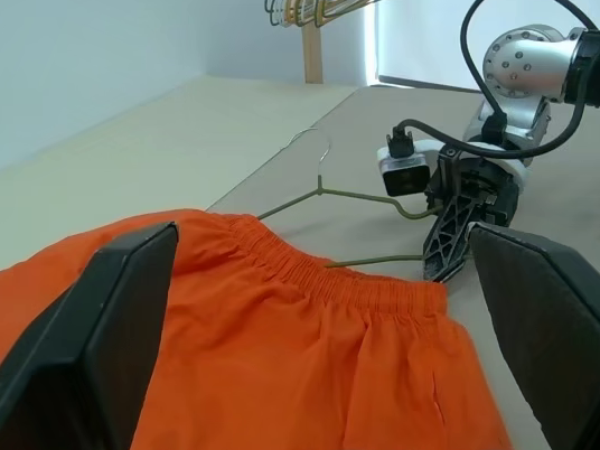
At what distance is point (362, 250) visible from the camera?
441mm

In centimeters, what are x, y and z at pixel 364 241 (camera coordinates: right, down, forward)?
(6.5, 1.6, 45.1)

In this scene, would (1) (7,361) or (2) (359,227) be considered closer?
(1) (7,361)

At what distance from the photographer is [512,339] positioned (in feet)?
0.291

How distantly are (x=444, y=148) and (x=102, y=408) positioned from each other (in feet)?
1.143

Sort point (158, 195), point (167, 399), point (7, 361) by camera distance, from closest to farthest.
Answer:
point (7, 361)
point (167, 399)
point (158, 195)

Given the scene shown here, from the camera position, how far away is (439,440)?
0.258m

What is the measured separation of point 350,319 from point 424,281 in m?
0.068

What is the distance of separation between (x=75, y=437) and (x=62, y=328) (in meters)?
0.017

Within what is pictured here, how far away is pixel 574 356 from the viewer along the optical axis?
70 millimetres

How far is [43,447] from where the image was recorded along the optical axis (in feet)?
0.196

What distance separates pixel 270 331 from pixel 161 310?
0.263 m

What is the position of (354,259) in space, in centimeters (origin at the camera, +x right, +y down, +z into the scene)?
(5.2, 3.2, 43.4)

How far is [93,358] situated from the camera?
61mm

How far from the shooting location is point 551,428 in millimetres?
77

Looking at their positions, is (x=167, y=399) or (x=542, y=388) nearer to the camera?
(x=542, y=388)

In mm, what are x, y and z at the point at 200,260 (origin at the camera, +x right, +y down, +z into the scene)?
(-88, 31, 391)

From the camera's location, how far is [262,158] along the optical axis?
638 millimetres

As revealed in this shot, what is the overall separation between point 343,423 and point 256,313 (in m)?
0.117

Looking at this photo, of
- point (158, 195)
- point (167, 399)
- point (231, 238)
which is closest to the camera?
point (167, 399)

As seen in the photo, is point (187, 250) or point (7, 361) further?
point (187, 250)

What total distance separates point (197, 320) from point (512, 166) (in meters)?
0.279

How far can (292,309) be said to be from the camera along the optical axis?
36.3 centimetres
